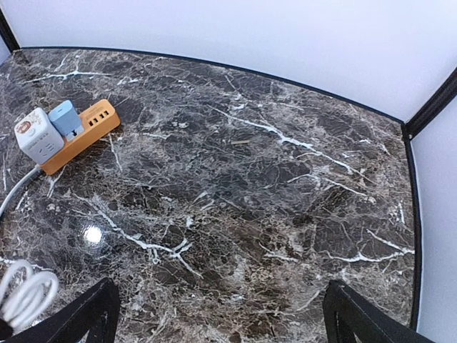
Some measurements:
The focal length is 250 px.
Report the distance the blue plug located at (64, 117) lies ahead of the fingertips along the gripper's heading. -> about 25.8 cm
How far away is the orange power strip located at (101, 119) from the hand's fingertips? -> about 35.7 cm
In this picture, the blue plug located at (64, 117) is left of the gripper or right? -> left
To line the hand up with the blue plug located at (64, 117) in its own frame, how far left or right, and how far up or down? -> left by 24.2 cm, up by 2.7 cm
